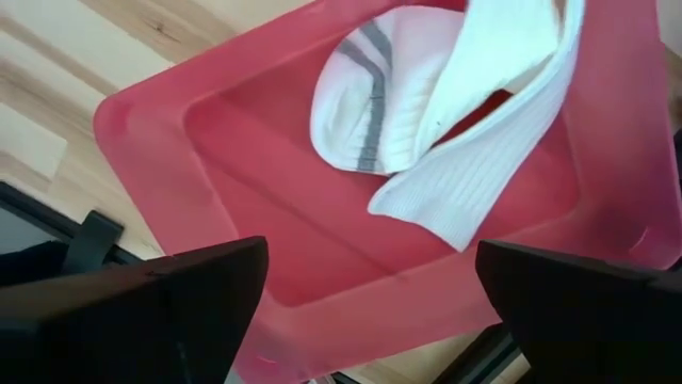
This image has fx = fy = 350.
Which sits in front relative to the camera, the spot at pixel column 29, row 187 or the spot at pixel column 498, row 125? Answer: the spot at pixel column 498, row 125
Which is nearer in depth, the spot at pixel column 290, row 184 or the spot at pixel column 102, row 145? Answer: the spot at pixel column 102, row 145
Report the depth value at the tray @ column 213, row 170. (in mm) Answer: roughly 239 millimeters
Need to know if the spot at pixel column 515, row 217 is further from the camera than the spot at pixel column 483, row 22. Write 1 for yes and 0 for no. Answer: 1
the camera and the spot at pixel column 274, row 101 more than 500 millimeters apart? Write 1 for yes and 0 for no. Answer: 0
